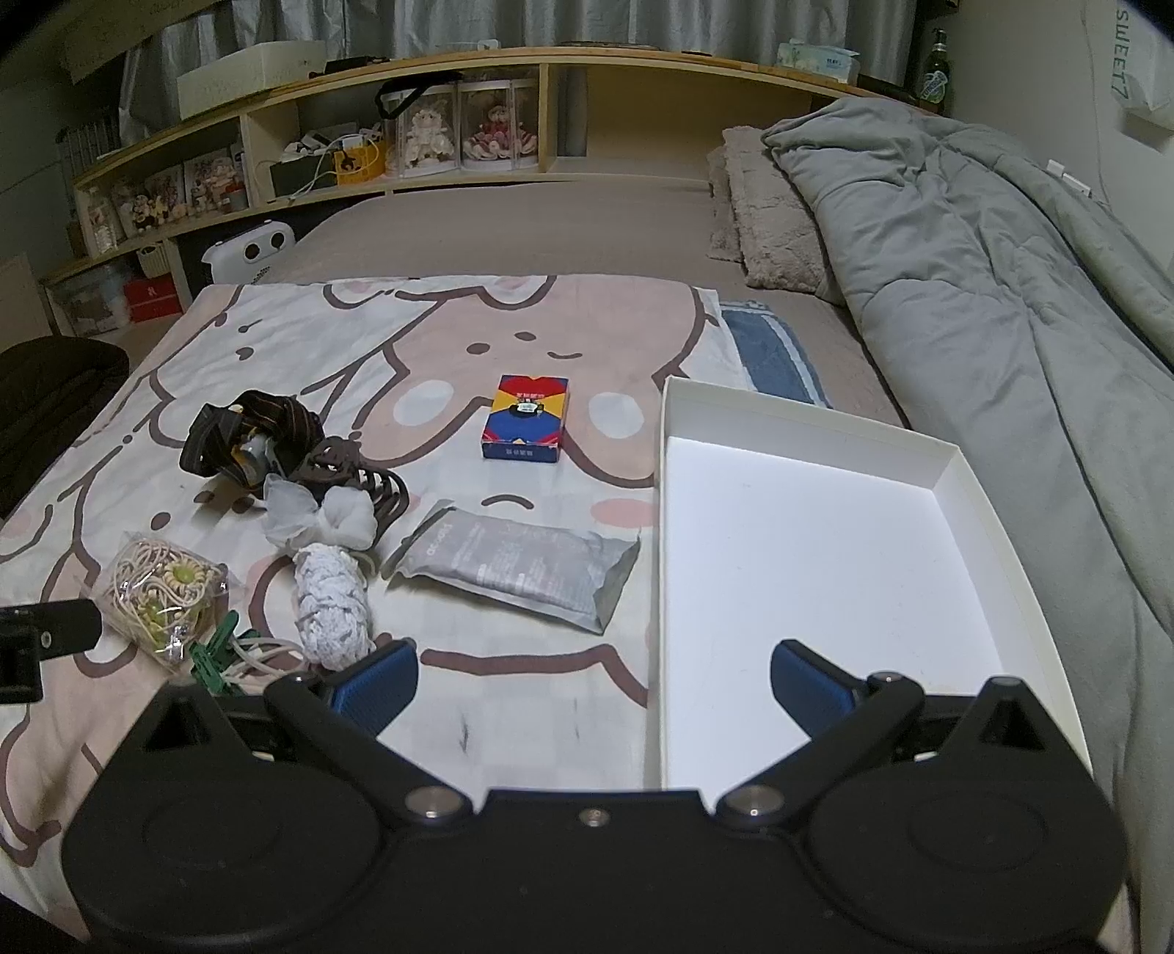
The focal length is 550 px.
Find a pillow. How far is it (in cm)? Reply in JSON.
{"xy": [772, 214], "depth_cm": 70.5}
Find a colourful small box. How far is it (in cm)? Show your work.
Position in the image: (526, 417)
Opposite edges: (489, 414), (562, 421)
Span in the image = sqrt((562 - 489)**2 + (421 - 414)**2) = 73 px
True span ~ 5.9 cm
Distance from the camera = focal length * true span / span in the image = 550 * 5.9 / 73 = 44.5 cm
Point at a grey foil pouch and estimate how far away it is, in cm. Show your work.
Position in the image: (513, 561)
Opposite edges: (413, 532), (622, 587)
Span in the image = sqrt((622 - 413)**2 + (587 - 532)**2) = 216 px
True span ~ 13.8 cm
Distance from the camera = focal length * true span / span in the image = 550 * 13.8 / 216 = 35.1 cm
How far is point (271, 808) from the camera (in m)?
0.047
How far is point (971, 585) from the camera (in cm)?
35.2
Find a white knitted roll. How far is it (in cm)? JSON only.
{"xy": [332, 596], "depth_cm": 27.0}
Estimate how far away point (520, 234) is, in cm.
78.4
